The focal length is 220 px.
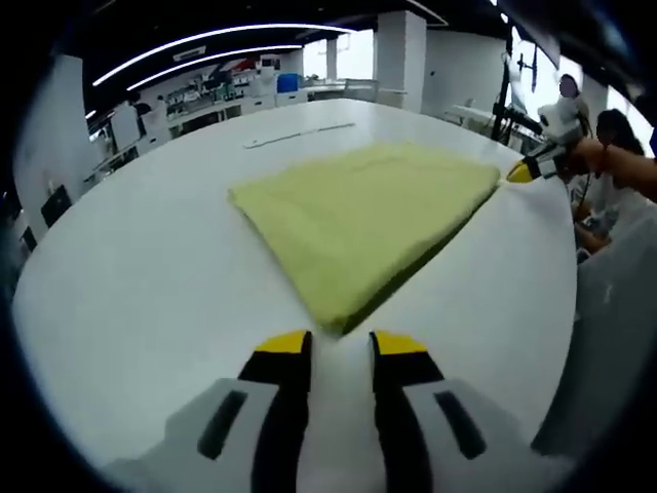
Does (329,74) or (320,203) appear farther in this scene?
(329,74)

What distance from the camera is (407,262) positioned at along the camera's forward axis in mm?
169

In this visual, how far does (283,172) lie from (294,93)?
7.757ft

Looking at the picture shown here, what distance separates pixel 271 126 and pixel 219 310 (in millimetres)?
586

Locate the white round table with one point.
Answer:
[133,267]

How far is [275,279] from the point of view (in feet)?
0.521

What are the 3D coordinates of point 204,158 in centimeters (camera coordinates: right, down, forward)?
(-30.1, -19.1, 39.5)

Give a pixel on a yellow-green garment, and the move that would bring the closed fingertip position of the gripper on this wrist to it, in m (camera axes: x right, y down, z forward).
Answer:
[371,206], offset (0.038, -0.089, 0.102)

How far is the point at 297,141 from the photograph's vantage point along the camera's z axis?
421 mm

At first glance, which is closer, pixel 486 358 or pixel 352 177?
pixel 486 358

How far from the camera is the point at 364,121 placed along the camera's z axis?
563mm

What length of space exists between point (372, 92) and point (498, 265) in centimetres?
284.3

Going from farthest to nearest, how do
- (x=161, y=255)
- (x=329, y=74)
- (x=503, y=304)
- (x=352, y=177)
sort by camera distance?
(x=329, y=74)
(x=352, y=177)
(x=161, y=255)
(x=503, y=304)

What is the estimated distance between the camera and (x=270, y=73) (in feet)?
5.793

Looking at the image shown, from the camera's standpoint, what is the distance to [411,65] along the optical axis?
2.862 m

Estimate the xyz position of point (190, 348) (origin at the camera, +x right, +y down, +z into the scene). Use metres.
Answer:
(-0.102, 0.073, 0.111)

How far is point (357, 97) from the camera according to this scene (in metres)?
2.310

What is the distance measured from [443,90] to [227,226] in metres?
5.101

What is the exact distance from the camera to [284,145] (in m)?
0.402
